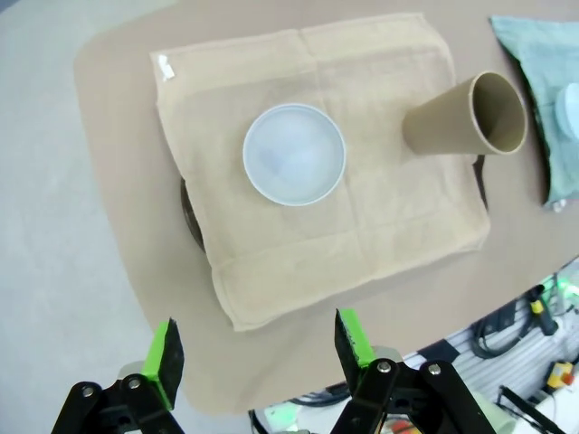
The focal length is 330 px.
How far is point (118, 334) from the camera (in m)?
1.282
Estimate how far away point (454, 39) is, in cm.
41.5
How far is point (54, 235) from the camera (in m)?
1.202
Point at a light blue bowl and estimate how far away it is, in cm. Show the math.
Pixel: (294, 146)
Edge pixels: (242, 155), (345, 155)
Size in pixels = 345 - 242 = 103 px
Physical size: about 12.1 cm
Distance = focal length * physical size / size in pixels = 330 * 12.1 / 103 = 38.8 cm
